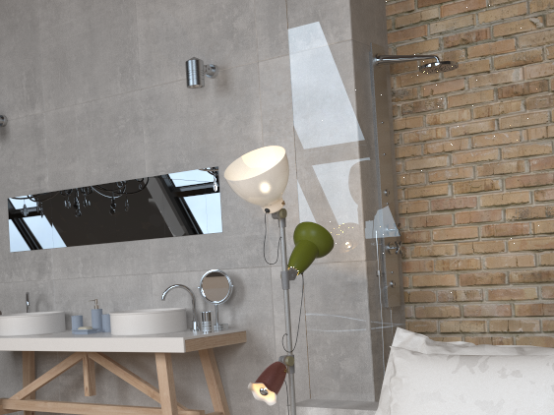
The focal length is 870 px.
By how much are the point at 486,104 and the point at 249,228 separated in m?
1.74

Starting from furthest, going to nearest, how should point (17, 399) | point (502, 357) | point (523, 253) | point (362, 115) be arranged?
point (17, 399) > point (362, 115) > point (523, 253) > point (502, 357)

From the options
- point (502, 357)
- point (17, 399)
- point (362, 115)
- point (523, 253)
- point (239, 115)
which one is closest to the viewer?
point (502, 357)

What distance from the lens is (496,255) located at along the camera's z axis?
137 inches

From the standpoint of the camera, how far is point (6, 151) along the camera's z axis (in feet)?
19.7

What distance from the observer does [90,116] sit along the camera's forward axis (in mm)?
5561

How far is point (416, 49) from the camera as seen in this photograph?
3682mm

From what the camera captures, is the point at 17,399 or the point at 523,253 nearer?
the point at 523,253

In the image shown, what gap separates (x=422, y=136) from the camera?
3.66 metres

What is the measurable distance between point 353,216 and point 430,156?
421mm

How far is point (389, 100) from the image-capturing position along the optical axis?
374 centimetres

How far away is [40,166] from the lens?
580 centimetres

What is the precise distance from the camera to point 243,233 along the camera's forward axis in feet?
16.1

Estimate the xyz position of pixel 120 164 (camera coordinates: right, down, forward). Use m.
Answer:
(-0.98, -0.27, 5.41)

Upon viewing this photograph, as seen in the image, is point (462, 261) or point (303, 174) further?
point (303, 174)

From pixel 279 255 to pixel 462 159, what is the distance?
57.7 inches

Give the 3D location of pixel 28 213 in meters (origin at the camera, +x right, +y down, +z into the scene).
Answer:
(-1.70, 0.04, 5.86)

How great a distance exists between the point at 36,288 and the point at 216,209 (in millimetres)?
1613

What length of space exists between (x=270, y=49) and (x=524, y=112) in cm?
177

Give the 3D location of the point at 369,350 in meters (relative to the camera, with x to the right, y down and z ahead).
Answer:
(0.39, 0.61, 3.75)

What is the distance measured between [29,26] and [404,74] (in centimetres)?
318

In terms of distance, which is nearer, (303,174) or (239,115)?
(303,174)

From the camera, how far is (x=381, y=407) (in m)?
3.29
